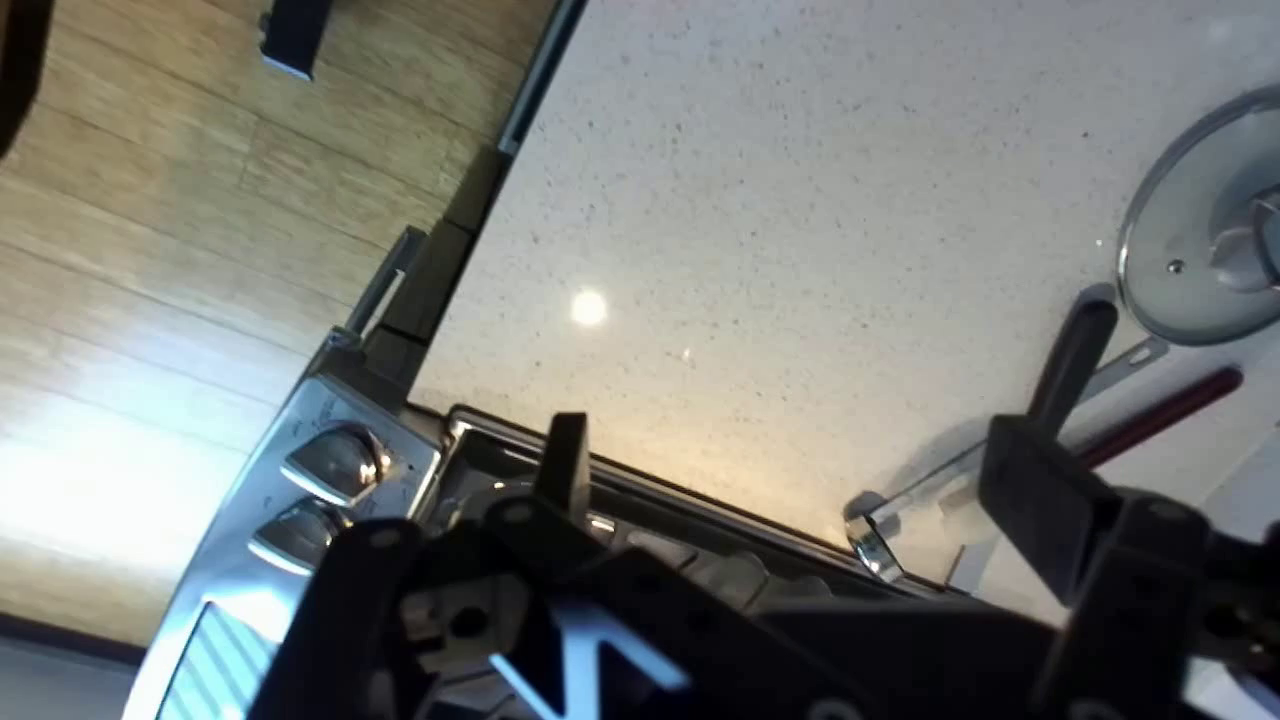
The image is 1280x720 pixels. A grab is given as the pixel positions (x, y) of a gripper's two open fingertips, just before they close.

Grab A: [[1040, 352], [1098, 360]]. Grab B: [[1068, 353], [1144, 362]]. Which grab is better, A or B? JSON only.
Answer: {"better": "A", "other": "finger_hits_object"}

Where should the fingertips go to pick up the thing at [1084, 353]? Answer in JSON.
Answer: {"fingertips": [[1032, 354], [1106, 359]]}

